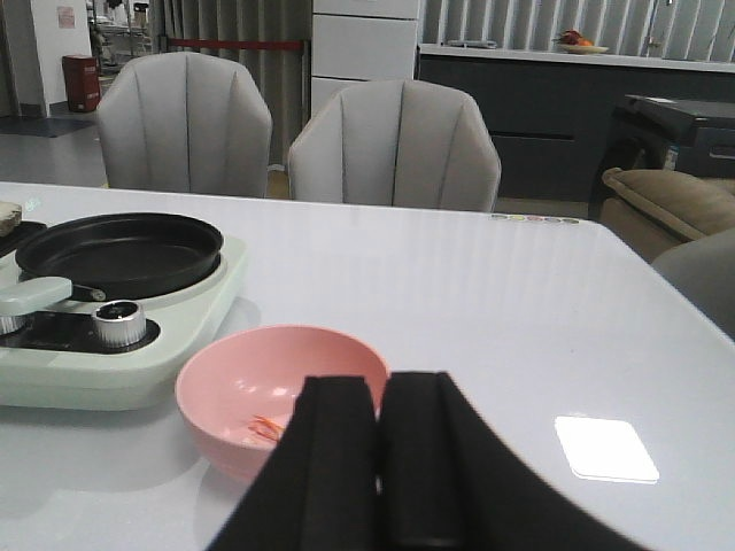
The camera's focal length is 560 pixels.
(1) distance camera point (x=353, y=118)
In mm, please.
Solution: ~1321 mm.
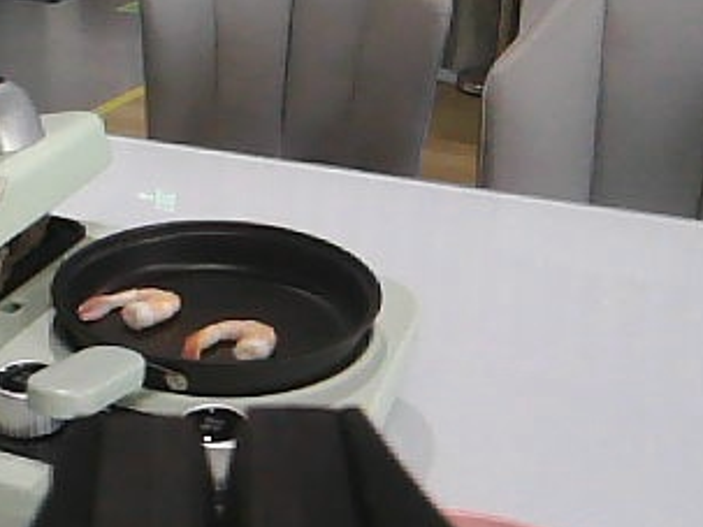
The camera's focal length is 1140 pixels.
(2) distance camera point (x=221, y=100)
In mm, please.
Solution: ~1852 mm.
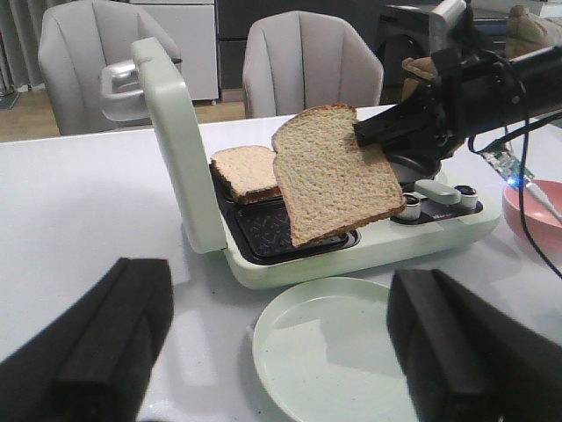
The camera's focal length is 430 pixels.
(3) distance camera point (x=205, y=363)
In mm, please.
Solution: ~397 mm.
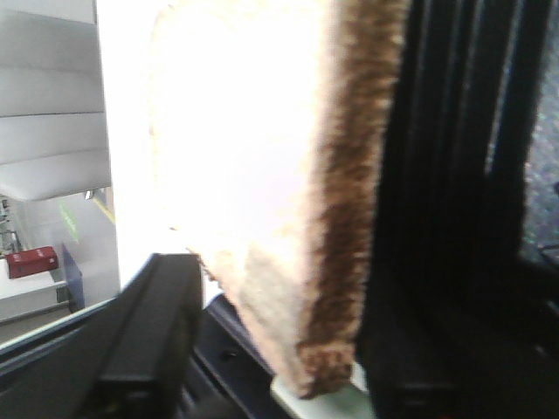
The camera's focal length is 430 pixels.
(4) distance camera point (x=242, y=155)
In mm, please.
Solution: ~109 mm.
